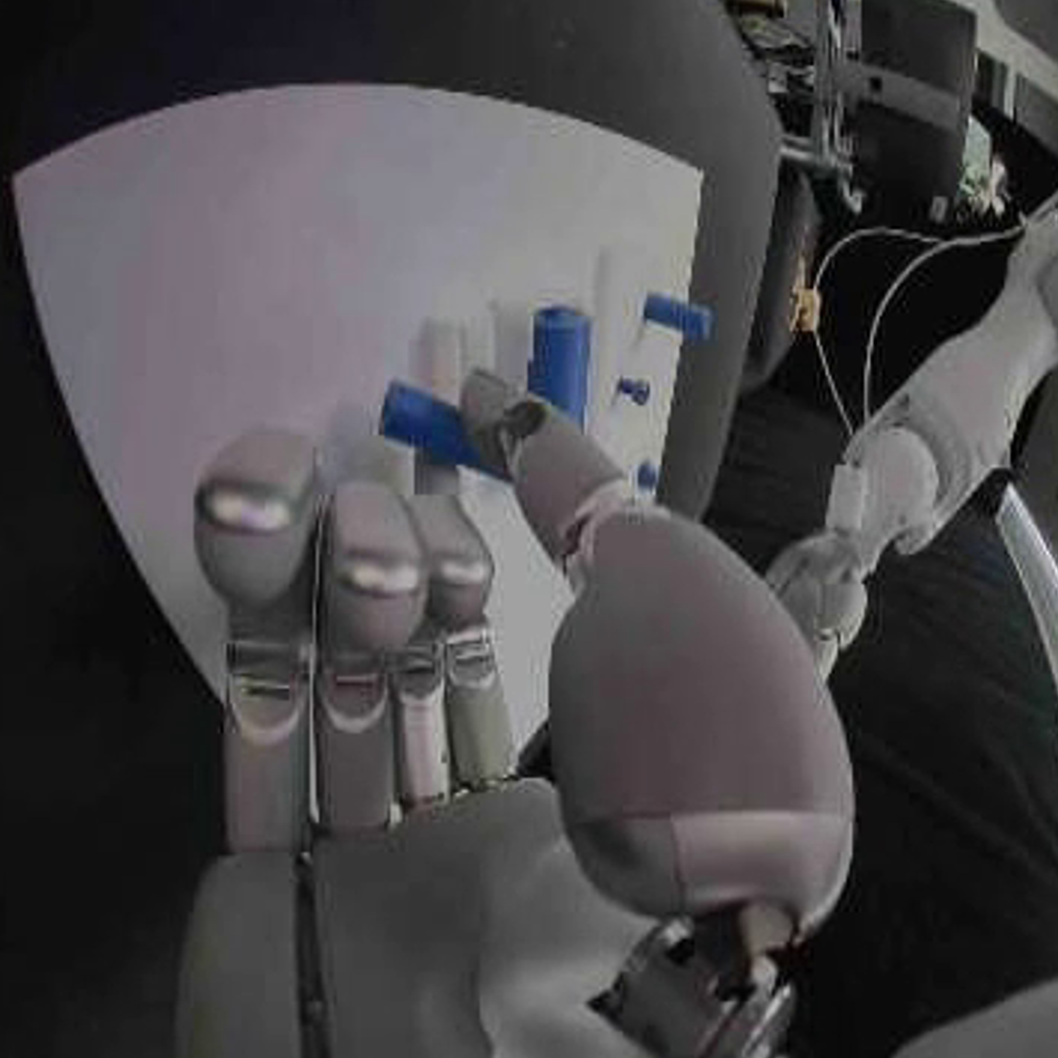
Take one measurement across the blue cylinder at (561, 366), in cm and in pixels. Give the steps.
True span ~ 2.3 cm
Edge pixels: (531, 366), (588, 366)
Span in the image = 588 - 531 = 57 px
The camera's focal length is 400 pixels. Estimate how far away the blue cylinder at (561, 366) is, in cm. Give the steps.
Depth = focal length * true span / span in the image = 400 * 2.3 / 57 = 16.1 cm
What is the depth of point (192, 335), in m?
0.075
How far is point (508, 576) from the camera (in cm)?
22.8
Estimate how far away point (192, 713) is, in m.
0.110
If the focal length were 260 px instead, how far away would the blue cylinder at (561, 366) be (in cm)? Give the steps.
Depth = focal length * true span / span in the image = 260 * 2.3 / 57 = 10.5 cm
